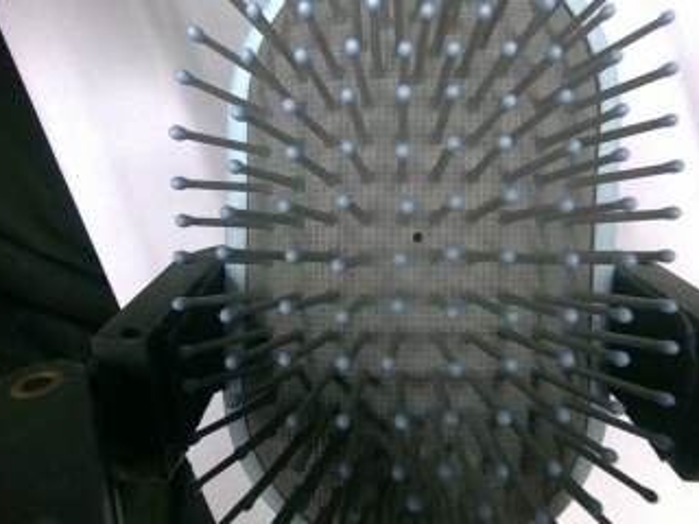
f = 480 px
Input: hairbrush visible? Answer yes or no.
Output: yes
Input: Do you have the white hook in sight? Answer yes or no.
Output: no
